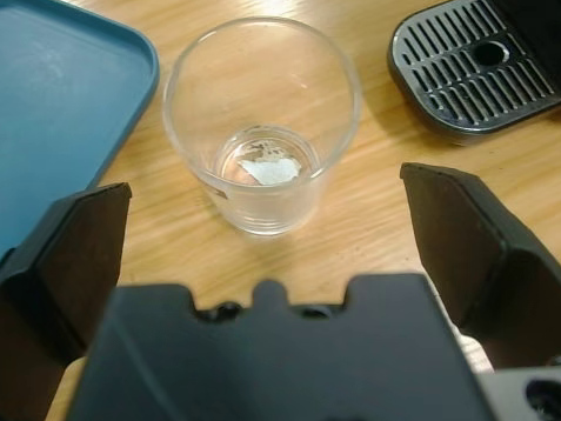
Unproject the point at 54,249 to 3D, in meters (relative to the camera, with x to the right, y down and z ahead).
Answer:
(-0.050, 0.009, 0.075)

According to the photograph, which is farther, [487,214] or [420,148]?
[420,148]

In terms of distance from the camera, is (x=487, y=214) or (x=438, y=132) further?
(x=438, y=132)

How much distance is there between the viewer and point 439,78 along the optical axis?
198 mm

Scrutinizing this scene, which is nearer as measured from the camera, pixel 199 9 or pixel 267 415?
pixel 267 415

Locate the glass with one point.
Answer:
[262,122]

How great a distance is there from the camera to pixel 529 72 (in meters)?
0.20

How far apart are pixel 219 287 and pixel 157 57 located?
0.480ft

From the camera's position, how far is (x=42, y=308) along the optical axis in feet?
0.24

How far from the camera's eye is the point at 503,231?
0.250ft

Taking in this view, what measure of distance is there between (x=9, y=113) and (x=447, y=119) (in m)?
0.26

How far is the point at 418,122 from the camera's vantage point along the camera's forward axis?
0.714ft

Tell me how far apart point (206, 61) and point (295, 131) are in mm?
74

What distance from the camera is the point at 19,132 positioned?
0.21 m

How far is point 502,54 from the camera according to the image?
20.3cm

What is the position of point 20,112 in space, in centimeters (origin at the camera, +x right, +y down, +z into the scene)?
(-16.4, -6.2, 21.2)

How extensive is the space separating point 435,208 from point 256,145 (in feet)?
0.41

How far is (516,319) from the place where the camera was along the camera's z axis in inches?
3.02
